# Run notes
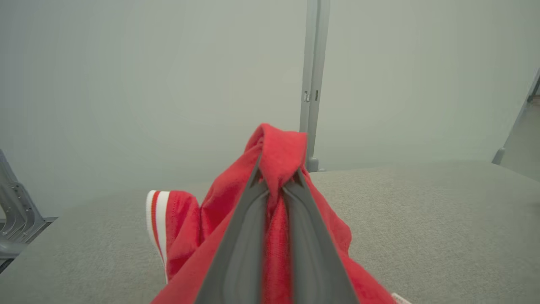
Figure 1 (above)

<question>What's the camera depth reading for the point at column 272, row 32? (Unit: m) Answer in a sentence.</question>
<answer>The point at column 272, row 32 lies at roughly 0.59m from the camera.</answer>
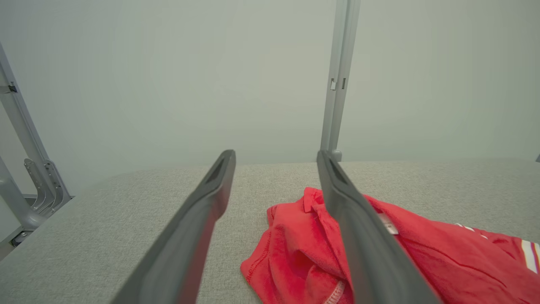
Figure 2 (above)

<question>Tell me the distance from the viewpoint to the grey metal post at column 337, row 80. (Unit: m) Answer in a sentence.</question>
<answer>The distance between the lens and the grey metal post at column 337, row 80 is 0.65m.</answer>
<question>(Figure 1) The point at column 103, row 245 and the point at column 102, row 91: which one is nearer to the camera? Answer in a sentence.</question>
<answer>Between the point at column 103, row 245 and the point at column 102, row 91, the one closer to the camera is the point at column 103, row 245.</answer>
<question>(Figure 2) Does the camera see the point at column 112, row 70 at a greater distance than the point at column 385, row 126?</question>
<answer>No</answer>
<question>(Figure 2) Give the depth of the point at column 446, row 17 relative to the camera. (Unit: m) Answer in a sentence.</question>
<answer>The point at column 446, row 17 has a depth from the camera of 0.59m.</answer>
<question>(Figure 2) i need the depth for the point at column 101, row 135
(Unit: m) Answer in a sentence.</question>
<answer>The estimated depth of the point at column 101, row 135 from the camera is 0.67m.</answer>
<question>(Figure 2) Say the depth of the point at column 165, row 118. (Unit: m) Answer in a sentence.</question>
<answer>Relative to the camera, the point at column 165, row 118 sits at a depth of 0.66m.</answer>
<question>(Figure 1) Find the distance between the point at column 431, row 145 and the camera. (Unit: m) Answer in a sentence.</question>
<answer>The camera is separated from the point at column 431, row 145 by 0.85m.</answer>
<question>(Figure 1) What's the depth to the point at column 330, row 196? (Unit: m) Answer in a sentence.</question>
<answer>The depth of the point at column 330, row 196 is 0.38m.</answer>
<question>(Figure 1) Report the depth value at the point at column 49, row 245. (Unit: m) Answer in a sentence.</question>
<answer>The point at column 49, row 245 appears at a camera distance of 0.30m.</answer>
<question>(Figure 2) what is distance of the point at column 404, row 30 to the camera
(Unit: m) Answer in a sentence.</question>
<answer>The point at column 404, row 30 has a depth from the camera of 0.60m.</answer>
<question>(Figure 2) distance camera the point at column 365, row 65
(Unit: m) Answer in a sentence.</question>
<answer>The camera is separated from the point at column 365, row 65 by 0.64m.</answer>
